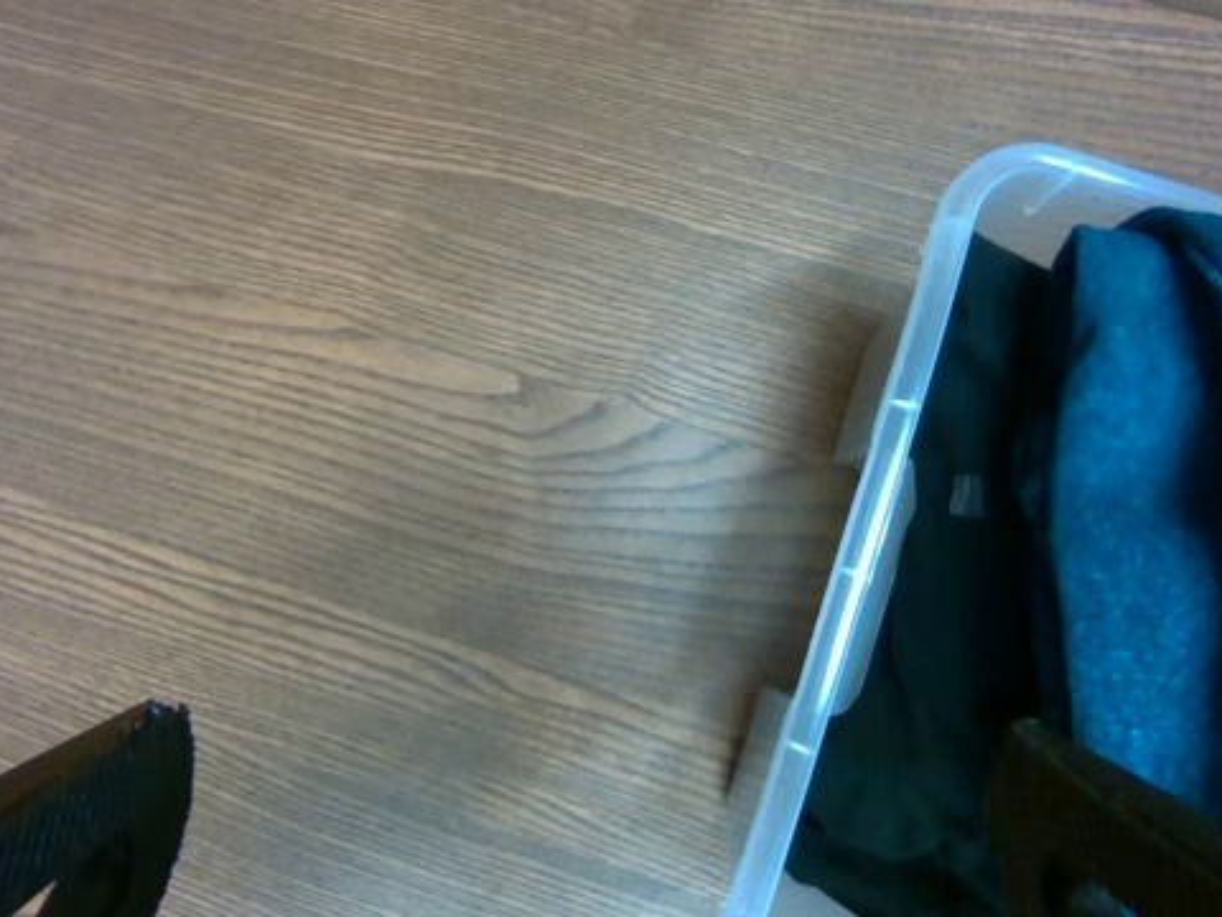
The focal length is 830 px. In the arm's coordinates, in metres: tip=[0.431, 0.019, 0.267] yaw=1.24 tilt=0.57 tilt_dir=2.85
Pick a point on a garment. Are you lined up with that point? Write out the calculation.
Garment: pixel (1207, 449)
Going straight down, the gripper lands at: (595, 610)
Gap right in the picture: about 0.173 m
Gap up in the picture: about 0.055 m
Picture right, in the arm's axes = (cos(yaw), sin(yaw)) = (cos(1.24), sin(1.24)) = (0.325, 0.946)
Picture up, in the arm's axes = (-sin(yaw), cos(yaw)) = (-0.946, 0.325)
Move = gap right * picture right + gap up * picture up = 0.173 * (0.325, 0.946) + 0.055 * (-0.946, 0.325) = (0.004, 0.182) m
Goal = tip + move = (0.431, 0.019) + (0.004, 0.182) = (0.435, 0.201) m
Length of the move = sqrt(0.004^2 + 0.182^2) = 0.182 m
Lined up (within 0.02 m)? 0.182 >= 0.02, so no
